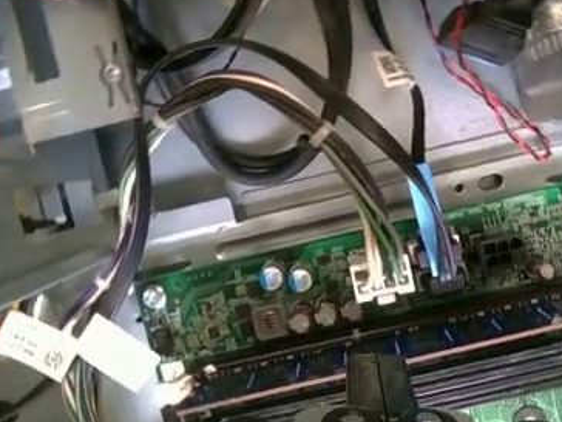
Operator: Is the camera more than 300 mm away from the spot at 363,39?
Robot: no
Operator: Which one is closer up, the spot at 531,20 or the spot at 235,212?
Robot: spot at 531,20
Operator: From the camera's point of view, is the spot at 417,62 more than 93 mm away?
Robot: yes
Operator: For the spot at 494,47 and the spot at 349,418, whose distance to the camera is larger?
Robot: spot at 494,47
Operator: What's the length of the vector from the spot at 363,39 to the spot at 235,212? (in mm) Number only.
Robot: 78
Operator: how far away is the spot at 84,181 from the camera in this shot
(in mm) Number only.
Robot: 210
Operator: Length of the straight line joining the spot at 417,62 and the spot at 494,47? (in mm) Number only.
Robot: 46
